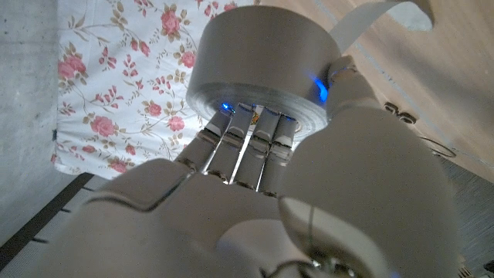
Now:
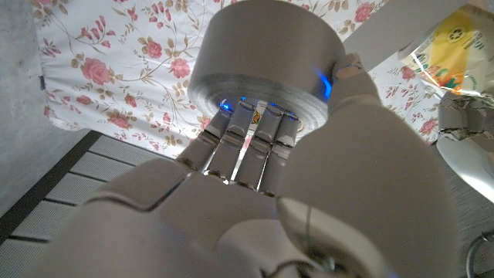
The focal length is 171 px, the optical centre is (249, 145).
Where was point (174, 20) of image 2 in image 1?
[173, 88]
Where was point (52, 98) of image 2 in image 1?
[60, 147]
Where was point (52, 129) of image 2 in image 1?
[53, 171]
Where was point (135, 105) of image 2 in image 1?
[134, 153]
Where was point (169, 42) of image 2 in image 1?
[168, 104]
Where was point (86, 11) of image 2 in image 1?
[101, 83]
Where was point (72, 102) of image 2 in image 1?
[78, 151]
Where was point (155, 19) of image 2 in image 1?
[157, 88]
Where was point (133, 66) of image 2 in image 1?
[135, 122]
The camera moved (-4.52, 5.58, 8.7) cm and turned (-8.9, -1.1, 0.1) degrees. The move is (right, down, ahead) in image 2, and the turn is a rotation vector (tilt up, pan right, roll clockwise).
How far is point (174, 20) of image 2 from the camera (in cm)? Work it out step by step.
Match in image 1: (173, 88)
Lens distortion: small, but non-square pixels can throw off triangulation
Depth ≈ 50.1 cm
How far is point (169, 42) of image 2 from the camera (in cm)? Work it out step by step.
Match in image 1: (168, 104)
Lens distortion: small, but non-square pixels can throw off triangulation
Depth ≈ 53.0 cm
